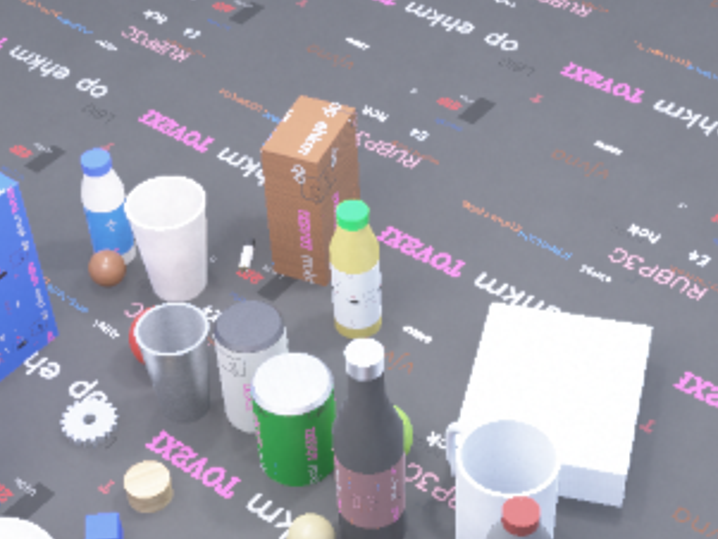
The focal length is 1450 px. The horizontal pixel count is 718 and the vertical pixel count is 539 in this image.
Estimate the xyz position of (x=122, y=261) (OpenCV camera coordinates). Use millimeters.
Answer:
(-249, -9, 1516)

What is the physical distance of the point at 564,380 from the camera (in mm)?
1347

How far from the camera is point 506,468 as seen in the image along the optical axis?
127.9 cm

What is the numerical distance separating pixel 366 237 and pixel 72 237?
15.10 inches

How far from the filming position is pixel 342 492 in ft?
4.023

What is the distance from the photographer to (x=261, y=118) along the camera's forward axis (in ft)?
5.674

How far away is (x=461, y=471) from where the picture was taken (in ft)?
3.920

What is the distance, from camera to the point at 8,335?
4.647 ft

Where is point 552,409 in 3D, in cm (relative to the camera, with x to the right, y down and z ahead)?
(17.6, 12.7, 132.2)

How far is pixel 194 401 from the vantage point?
1.366 m

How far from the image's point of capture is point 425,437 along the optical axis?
1.364 m

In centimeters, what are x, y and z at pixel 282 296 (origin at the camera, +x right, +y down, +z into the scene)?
(-8.0, 2.9, 150.9)

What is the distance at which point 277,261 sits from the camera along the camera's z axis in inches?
59.88
